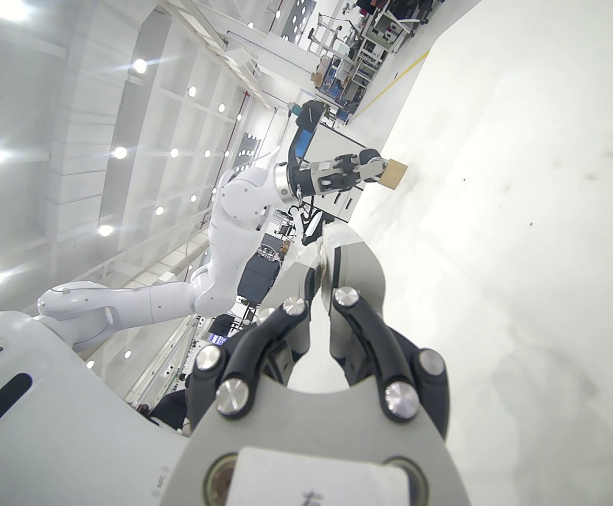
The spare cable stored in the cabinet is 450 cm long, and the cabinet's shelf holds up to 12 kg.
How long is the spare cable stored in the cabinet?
450 cm
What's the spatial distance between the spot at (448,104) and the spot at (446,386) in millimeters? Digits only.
425
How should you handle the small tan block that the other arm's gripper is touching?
Grip its sides gently
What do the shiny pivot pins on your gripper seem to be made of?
They seem to be made of metal.
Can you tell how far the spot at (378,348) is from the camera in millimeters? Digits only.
69
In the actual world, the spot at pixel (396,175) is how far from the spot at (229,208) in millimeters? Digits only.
294
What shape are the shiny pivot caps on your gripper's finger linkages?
Round
